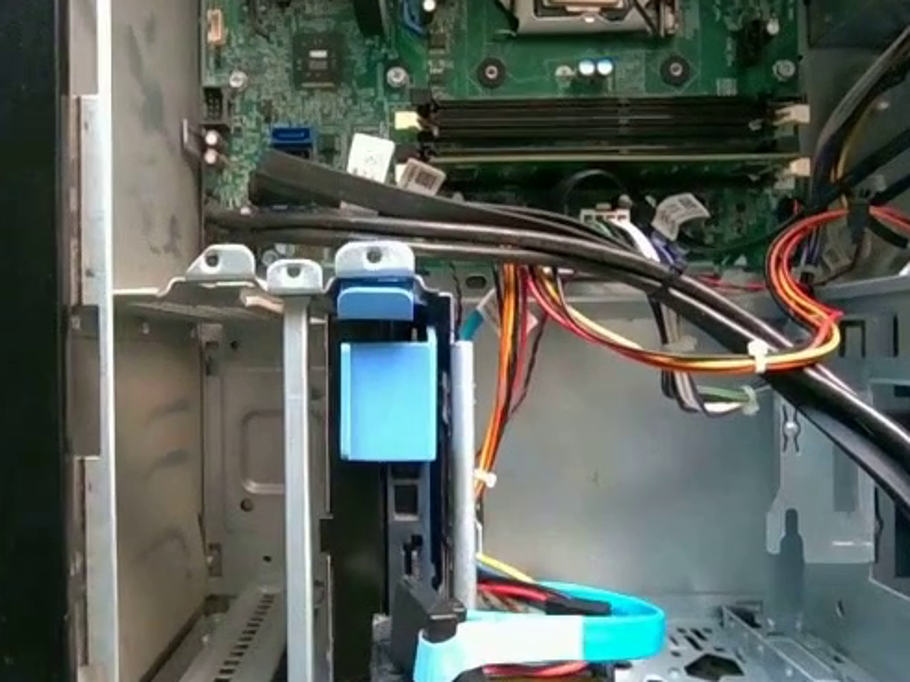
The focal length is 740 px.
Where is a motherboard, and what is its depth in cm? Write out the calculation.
Pixel: (529, 43)
Endpoints: (204, 76), (799, 76)
Size in pixels = 799 - 204 = 595 px
Physical size: about 24.3 cm
Distance = focal length * physical size / size in pixels = 740 * 24.3 / 595 = 30.2 cm
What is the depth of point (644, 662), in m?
0.270
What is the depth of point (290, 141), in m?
0.295
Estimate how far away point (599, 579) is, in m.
0.318
